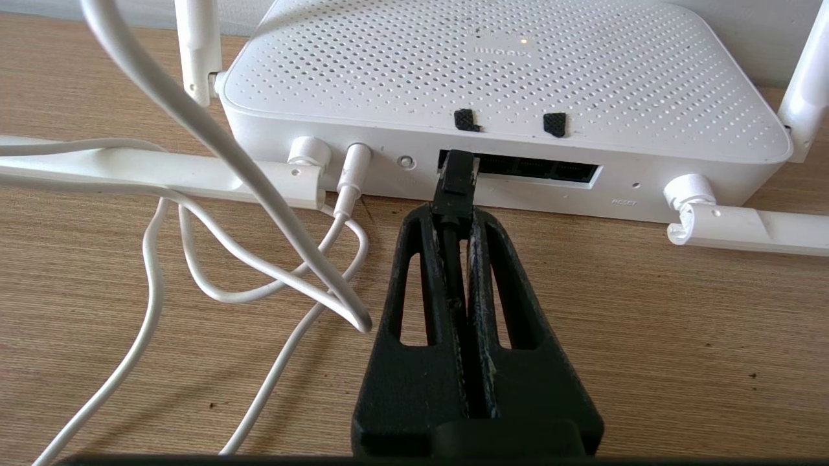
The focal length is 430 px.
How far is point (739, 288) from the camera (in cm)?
14.1
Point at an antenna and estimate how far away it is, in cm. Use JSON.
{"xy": [804, 104], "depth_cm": 15.6}
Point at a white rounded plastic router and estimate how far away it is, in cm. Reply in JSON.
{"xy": [358, 70], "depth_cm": 14.7}
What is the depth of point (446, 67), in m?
0.151
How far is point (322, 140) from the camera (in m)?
0.138
